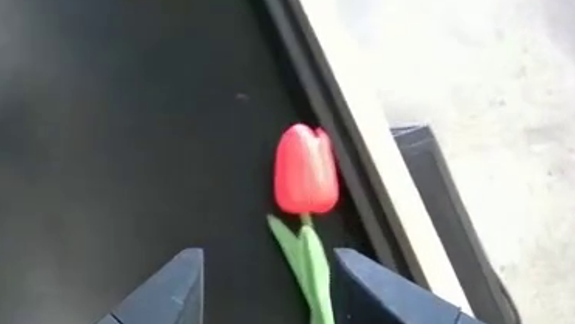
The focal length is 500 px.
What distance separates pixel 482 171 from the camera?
1.221m

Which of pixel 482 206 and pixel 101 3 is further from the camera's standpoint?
pixel 482 206

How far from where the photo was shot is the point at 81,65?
0.931 ft

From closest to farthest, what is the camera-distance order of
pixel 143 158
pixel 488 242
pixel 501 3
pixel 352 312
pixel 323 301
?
pixel 352 312 → pixel 323 301 → pixel 143 158 → pixel 488 242 → pixel 501 3

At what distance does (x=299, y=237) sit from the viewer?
0.249 metres

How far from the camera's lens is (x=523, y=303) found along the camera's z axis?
115.2cm

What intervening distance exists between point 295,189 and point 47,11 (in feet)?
0.597

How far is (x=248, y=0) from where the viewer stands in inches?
12.24

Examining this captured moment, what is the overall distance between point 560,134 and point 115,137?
1246mm

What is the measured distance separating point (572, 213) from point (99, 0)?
1.224 metres

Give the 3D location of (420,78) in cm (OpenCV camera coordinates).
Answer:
(31.3, -19.8, 126.0)

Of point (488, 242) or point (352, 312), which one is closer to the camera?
point (352, 312)

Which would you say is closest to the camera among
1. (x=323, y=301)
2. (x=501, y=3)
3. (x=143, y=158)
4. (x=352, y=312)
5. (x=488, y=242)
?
(x=352, y=312)

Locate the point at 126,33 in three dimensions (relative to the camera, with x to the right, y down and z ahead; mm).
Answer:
(-96, -76, 293)

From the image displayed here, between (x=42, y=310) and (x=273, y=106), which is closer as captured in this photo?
(x=42, y=310)

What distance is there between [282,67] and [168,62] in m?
0.067

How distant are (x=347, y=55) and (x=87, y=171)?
166 mm

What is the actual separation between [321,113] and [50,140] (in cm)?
15.2

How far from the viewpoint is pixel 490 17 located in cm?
133.3

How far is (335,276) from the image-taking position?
10.5 cm

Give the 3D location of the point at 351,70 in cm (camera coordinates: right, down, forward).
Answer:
(3.6, -5.3, 30.2)

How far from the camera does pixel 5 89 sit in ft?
0.897

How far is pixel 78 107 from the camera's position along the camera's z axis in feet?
0.910
